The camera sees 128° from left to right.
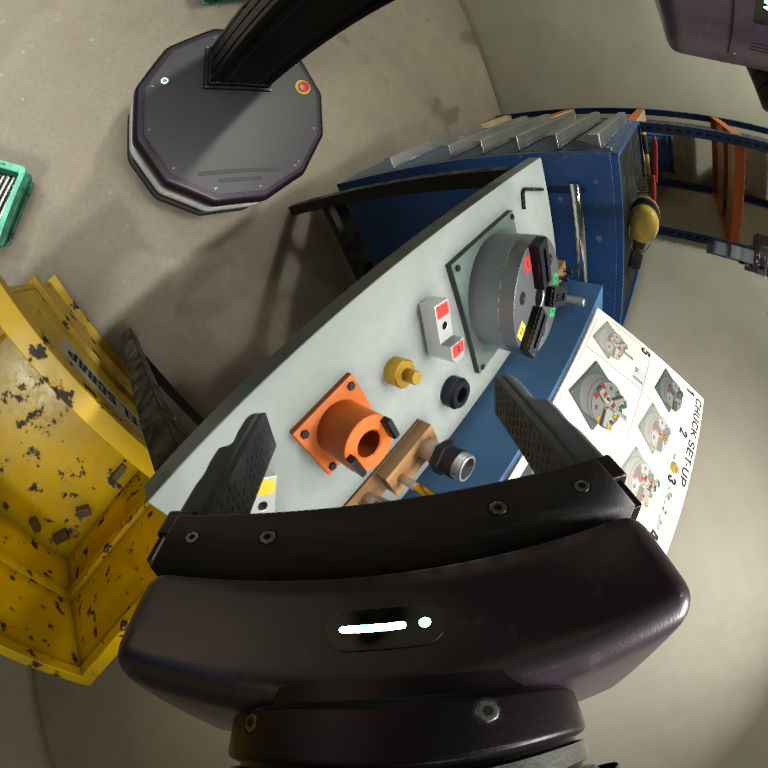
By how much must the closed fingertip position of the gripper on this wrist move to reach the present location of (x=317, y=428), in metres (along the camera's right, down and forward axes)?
(-0.056, 0.024, 0.128)

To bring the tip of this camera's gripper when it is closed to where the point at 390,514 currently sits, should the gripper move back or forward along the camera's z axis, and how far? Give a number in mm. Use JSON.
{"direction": "back", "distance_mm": 92}

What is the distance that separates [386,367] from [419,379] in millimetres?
35

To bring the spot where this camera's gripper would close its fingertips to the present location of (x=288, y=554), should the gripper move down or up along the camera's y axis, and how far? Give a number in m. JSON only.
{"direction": "down", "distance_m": 0.021}

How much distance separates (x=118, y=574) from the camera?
0.55 m

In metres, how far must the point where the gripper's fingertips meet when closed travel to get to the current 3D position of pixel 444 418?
0.30

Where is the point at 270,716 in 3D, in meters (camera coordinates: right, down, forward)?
(-0.015, 0.044, 0.029)

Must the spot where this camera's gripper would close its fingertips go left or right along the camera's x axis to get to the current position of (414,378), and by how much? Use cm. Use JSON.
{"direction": "right", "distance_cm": 3.0}

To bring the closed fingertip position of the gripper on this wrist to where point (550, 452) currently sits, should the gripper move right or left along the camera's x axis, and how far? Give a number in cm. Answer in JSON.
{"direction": "right", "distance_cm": 5.6}

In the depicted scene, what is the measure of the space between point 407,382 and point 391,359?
0.092 feet

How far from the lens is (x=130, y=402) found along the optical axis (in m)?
0.59

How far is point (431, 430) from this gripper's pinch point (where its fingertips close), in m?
0.24

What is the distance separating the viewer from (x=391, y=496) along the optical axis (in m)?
0.42

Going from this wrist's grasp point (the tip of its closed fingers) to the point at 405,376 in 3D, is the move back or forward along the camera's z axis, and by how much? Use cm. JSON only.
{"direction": "forward", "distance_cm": 16.9}

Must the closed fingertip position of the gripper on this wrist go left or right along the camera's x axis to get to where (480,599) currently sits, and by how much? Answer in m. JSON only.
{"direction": "right", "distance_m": 0.017}

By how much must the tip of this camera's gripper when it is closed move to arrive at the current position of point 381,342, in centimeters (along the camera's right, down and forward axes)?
(-0.1, -5.4, 16.7)

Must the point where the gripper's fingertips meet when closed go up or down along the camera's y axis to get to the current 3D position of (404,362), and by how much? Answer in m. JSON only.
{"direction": "up", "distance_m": 0.035}

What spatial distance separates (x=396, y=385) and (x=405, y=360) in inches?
1.03

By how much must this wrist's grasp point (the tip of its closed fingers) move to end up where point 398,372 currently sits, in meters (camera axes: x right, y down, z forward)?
(0.015, -0.025, 0.169)

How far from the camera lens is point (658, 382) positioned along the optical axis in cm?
48.1
